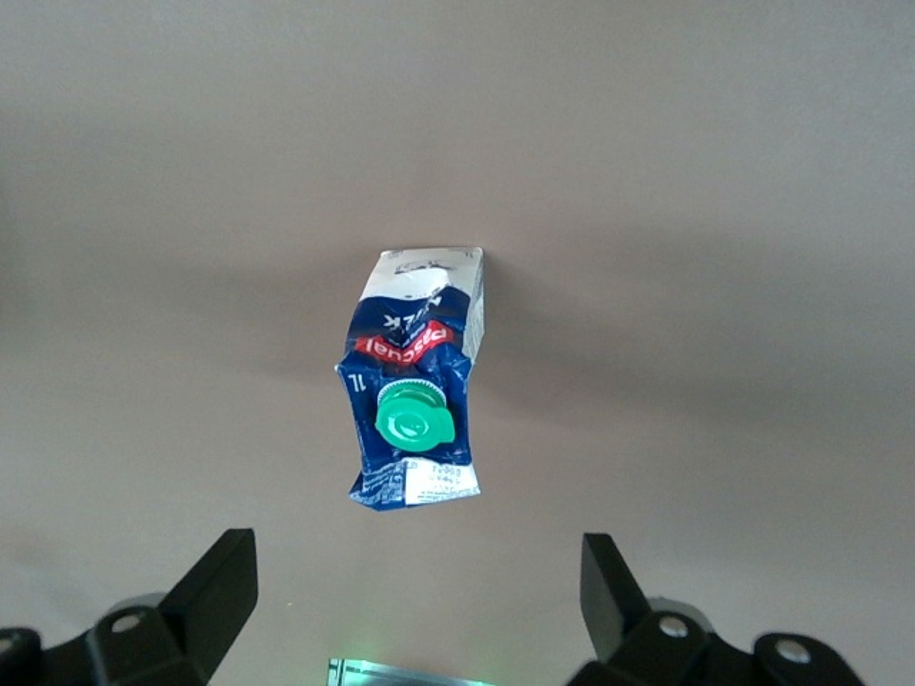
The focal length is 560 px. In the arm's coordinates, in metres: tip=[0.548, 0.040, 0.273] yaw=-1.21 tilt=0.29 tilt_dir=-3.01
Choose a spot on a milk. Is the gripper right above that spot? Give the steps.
Milk: at (415, 386)
Spot straight below the gripper: (445, 413)
Offset right in the picture ~ -0.014 m
Offset up in the picture ~ 0.008 m
Picture right, in the arm's axes = (cos(yaw), sin(yaw)) = (cos(-1.21), sin(-1.21)) = (0.353, -0.936)
Picture up, in the arm's axes = (-sin(yaw), cos(yaw)) = (0.936, 0.353)
Move = offset right * picture right + offset up * picture up = -0.014 * (0.353, -0.936) + 0.008 * (0.936, 0.353) = (0.003, 0.016) m
Goal = tip + move = (0.548, 0.040) + (0.003, 0.016) = (0.551, 0.056) m
Distance to move = sqrt(0.003**2 + 0.016**2) = 0.016 m
Lined up (within 0.02 m)? 0.016 < 0.02, so yes
